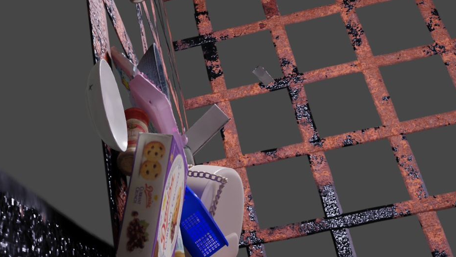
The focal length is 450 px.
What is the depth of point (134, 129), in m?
0.579
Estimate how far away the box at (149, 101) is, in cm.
71.2
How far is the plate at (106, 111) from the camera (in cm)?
50.1
